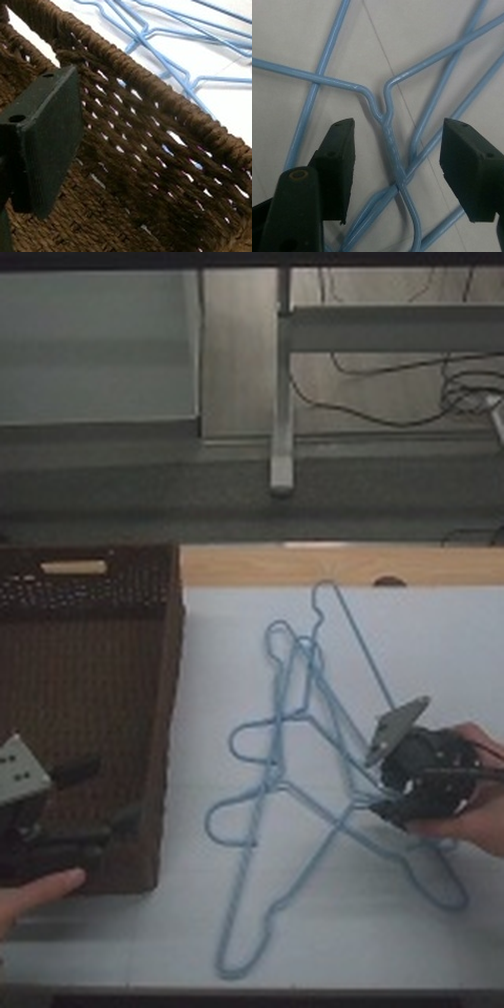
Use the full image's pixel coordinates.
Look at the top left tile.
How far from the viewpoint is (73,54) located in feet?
0.59

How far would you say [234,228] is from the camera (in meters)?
0.13

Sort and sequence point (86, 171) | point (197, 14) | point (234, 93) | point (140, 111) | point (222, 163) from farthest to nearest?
point (197, 14), point (234, 93), point (86, 171), point (140, 111), point (222, 163)

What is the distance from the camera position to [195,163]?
14.0 centimetres

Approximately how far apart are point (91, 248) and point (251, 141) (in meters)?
0.16

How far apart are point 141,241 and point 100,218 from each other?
3.1 centimetres

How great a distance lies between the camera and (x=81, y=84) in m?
0.19

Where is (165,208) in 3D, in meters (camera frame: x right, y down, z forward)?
(0.023, 0.047, 0.175)

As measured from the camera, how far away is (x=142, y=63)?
0.32 meters

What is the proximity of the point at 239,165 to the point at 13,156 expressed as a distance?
3.14 inches

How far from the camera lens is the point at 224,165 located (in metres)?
0.13

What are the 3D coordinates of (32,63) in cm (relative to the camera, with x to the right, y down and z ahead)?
(-6.8, -4.6, 23.2)

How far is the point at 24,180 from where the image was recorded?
0.08 m

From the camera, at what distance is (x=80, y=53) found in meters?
0.17

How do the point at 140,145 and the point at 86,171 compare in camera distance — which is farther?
the point at 86,171

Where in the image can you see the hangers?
(197, 36)

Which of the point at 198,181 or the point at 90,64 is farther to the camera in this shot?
the point at 90,64

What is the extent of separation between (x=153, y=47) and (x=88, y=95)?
0.524 feet
